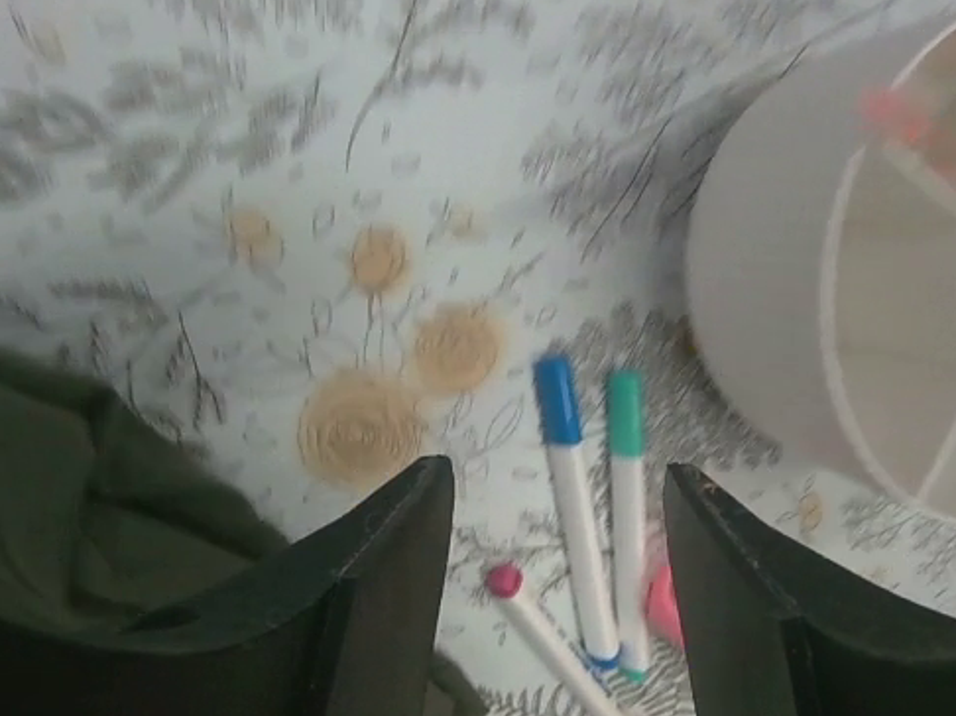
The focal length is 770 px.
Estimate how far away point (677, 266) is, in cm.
28.0
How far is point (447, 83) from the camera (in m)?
0.24
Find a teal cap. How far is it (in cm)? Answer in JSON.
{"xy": [624, 382], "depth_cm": 27.3}
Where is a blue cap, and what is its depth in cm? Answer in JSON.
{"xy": [553, 376], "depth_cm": 26.5}
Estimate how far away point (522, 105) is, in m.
0.25
